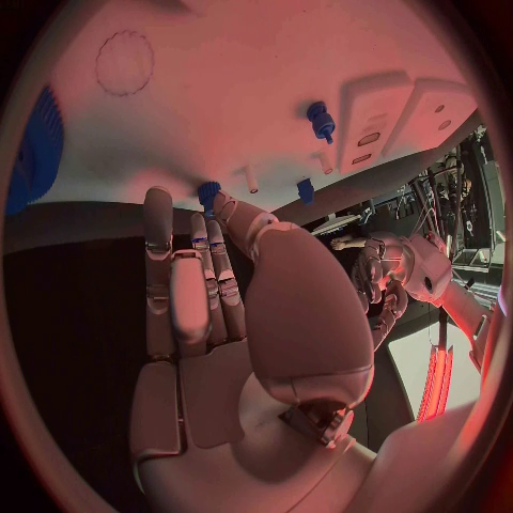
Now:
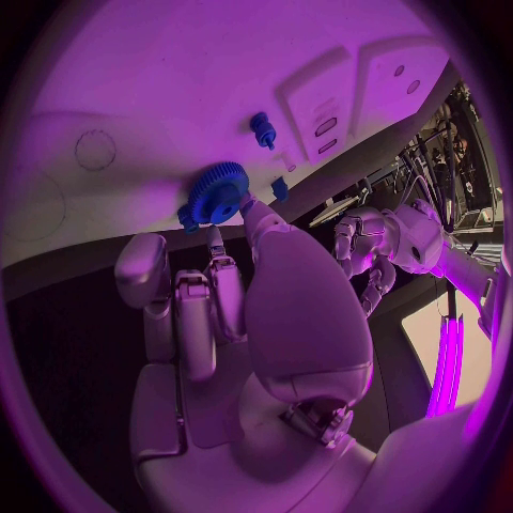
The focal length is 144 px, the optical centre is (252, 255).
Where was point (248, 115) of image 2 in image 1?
[309, 101]
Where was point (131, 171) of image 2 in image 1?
[159, 115]
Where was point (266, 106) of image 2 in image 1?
[328, 98]
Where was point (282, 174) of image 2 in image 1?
[311, 176]
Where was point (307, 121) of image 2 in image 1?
[358, 127]
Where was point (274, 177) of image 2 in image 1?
[302, 177]
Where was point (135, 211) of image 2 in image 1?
[148, 174]
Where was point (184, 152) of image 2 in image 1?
[230, 113]
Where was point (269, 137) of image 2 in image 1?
[328, 129]
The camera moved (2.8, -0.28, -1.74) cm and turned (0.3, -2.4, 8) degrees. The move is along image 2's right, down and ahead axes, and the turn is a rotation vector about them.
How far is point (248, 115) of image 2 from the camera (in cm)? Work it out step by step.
In image 1: (309, 101)
Lens distortion: too large to triangulate
Depth: about 7.8 cm
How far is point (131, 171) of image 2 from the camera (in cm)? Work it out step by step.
In image 1: (159, 115)
Lens distortion: too large to triangulate
Depth: about 6.6 cm
